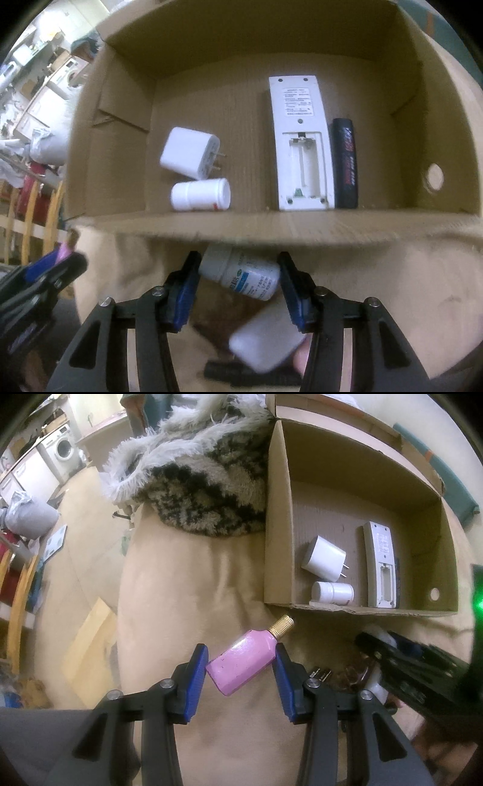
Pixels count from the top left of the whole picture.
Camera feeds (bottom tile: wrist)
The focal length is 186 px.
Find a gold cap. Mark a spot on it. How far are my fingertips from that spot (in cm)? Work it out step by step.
Where the fingertips would meet: at (238, 647), depth ≈ 13.1 cm
Gold cap: at (281, 626), depth ≈ 11.0 cm
Ahead = object depth - fingertip depth = 11.0 - 13.1 = -2.1 cm
Right of the fingertips ≈ 2.6 cm
Down from the fingertips ≈ -1.8 cm
Distance = sqrt(ahead^2 + right^2 + down^2) = sqrt((-2.1)^2 + 2.6^2 + (-1.8)^2) = 3.8 cm
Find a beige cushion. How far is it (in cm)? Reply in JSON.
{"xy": [181, 590], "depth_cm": 20.6}
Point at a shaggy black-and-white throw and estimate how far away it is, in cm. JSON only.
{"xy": [205, 484], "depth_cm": 18.4}
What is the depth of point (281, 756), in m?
0.143
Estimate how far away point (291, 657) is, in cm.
18.3
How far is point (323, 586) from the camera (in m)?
0.189
